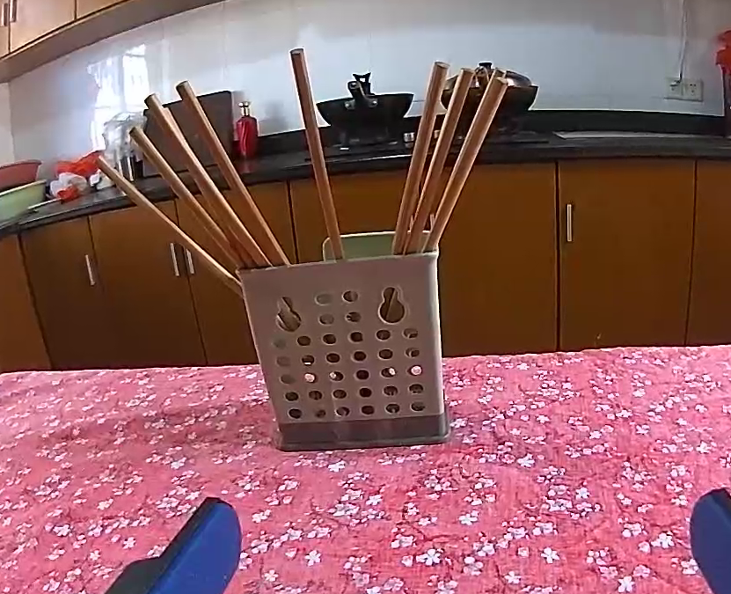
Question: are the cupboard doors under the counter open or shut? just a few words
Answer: they're shut

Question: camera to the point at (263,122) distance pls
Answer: 206 centimetres

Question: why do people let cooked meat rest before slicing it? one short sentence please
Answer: resting helps the meat hold on to its juices when it's cut.

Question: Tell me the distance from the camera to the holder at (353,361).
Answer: 37 centimetres

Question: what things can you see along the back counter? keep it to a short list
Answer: two dark pans, a red bottle, some bowls, a plastic bag

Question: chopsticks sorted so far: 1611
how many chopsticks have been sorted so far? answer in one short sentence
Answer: 1611 chopsticks have been sorted so far.

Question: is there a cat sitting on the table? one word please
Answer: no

